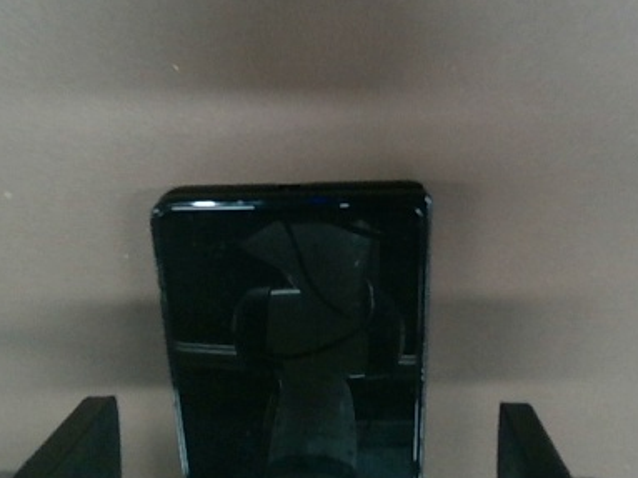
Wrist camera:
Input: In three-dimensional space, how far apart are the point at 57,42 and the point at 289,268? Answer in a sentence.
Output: From the point at 57,42 to the point at 289,268 it is 3.1 inches.
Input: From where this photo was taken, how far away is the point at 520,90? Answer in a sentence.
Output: From where the picture was taken, the point at 520,90 is about 6.2 inches away.
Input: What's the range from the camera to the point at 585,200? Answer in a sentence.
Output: The depth at the point at 585,200 is 6.7 inches.
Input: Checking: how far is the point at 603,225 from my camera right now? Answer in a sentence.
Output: The camera is separated from the point at 603,225 by 6.8 inches.
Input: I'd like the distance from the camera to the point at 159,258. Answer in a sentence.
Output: The point at 159,258 lies at roughly 6.6 inches from the camera.
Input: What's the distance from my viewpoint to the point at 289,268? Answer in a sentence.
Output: Seen from the camera, the point at 289,268 lies at a depth of 6.6 inches.
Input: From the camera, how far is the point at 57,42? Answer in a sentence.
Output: The distance from the camera to the point at 57,42 is 6.1 inches.
